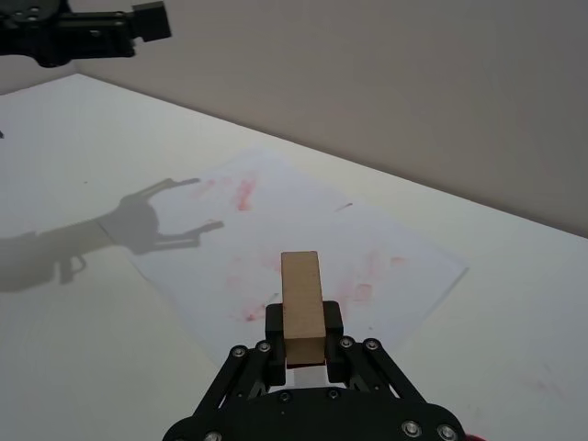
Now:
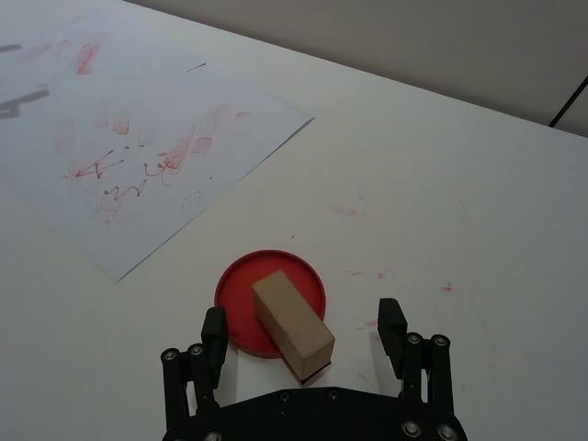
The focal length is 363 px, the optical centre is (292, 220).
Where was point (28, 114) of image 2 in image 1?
[200, 248]
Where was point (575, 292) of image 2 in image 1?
out of view
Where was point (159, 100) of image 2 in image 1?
[315, 240]
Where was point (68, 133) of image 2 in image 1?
[234, 271]
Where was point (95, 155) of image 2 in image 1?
[260, 297]
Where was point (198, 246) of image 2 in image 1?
hidden
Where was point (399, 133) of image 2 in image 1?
[575, 292]
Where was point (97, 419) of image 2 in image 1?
out of view
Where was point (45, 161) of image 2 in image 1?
[216, 299]
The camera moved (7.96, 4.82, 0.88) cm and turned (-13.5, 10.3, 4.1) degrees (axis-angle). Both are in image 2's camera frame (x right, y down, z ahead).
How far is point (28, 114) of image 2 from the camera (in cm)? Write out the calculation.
In image 1: (200, 248)
Lens distortion: small
With the camera's turn undone = (200, 248) rotated by (13.5, -10.3, -4.1) degrees = (124, 170)
Parallax in x = 124 - 28 = 96 px
Pixels from centre = 124 - 292 = -168 px
Depth = (focal length * move right - pixels from centre * move ahead) / parallax = (363 * 7.96 - (-168) * 0.88) / 96 = (2889.48 - (-147.84)) / 96 = 3037.32 / 96 = 31.6 cm
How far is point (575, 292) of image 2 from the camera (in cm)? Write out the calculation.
In image 1: out of view, so can't triangulate
Estimated depth ≈ 24.2 cm
